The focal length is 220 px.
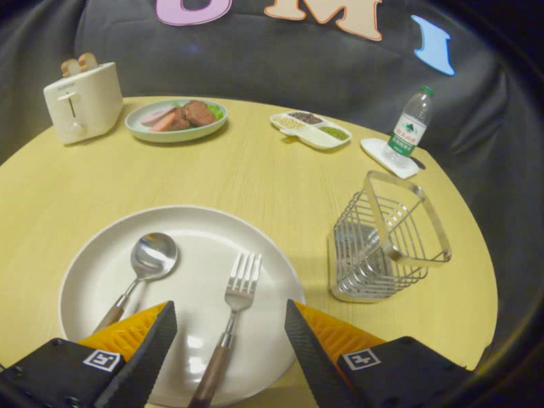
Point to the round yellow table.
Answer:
(20, 223)

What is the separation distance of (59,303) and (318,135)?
0.50 meters

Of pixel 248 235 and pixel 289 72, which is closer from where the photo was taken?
pixel 248 235

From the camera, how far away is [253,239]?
0.714 feet

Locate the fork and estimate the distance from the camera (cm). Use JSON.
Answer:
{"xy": [224, 342], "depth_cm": 13.9}

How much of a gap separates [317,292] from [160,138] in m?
0.35

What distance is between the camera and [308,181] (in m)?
0.34

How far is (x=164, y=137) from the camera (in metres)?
0.33

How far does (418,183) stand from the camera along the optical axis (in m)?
0.42

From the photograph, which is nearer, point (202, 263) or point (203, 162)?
point (202, 263)

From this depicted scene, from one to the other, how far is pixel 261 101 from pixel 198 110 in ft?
0.91

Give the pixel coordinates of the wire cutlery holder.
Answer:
(387,240)

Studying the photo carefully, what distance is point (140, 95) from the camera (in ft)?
1.95

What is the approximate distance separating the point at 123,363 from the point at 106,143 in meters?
0.44

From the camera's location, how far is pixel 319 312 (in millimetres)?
124

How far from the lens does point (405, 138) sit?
383 millimetres

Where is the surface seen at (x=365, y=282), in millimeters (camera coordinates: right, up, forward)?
(87, -78, 178)

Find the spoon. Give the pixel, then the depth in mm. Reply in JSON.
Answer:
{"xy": [139, 273], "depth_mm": 171}

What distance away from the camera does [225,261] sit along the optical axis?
20.5 centimetres

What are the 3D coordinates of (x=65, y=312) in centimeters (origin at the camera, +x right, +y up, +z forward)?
(-17.0, -10.4, 10.5)

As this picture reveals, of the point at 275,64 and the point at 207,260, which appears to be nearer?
the point at 207,260
